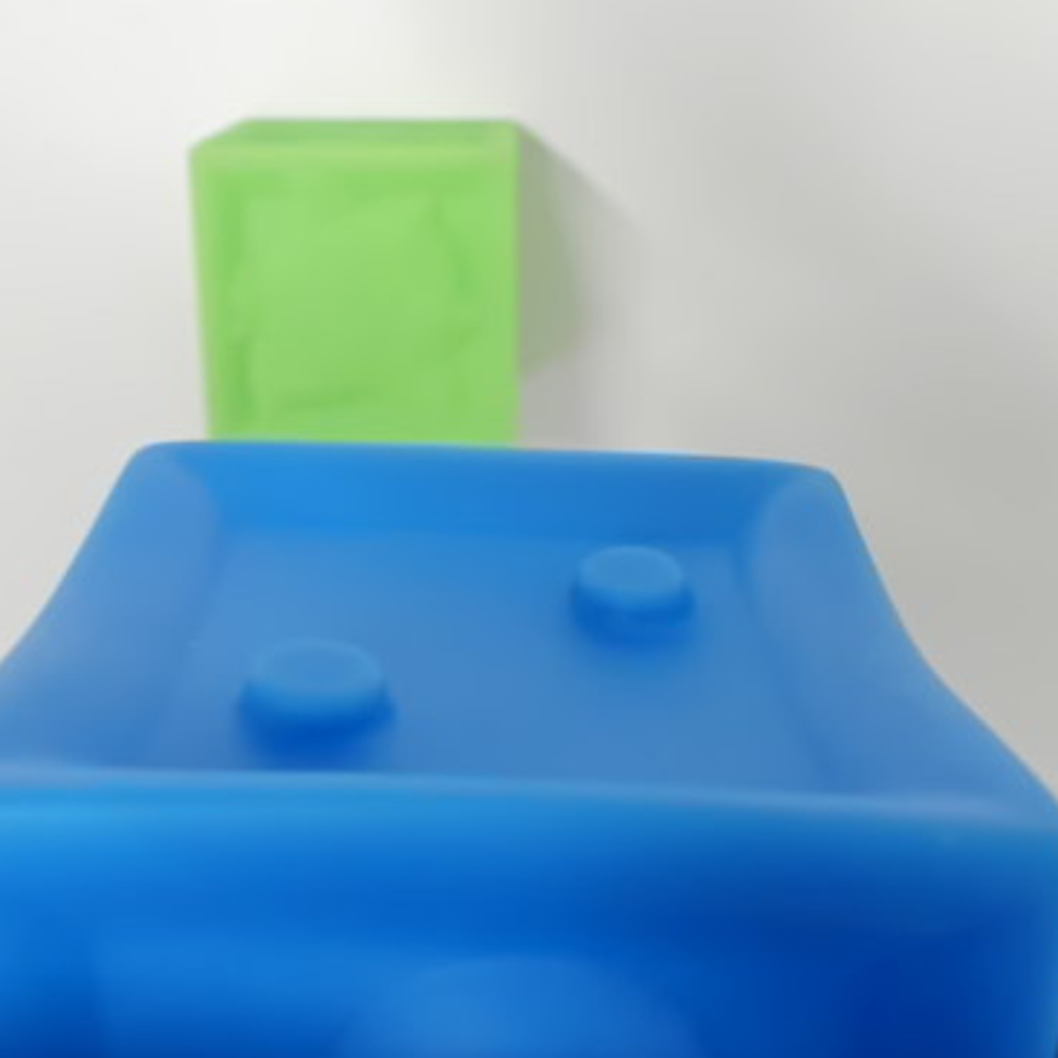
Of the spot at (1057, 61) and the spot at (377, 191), the spot at (1057, 61) is lower.
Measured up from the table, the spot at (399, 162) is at 4.9 cm.
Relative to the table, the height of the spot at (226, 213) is 5.2 cm.
